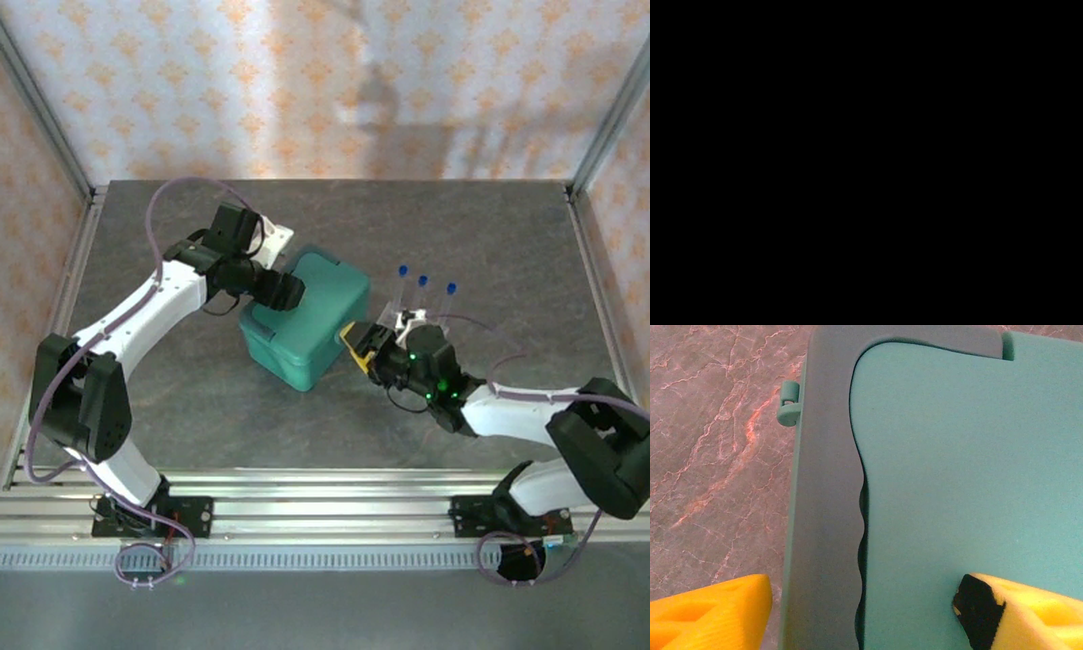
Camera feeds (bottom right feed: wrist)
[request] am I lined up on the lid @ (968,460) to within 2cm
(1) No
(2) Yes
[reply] (1)
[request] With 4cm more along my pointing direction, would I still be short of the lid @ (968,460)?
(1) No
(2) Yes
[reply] (1)
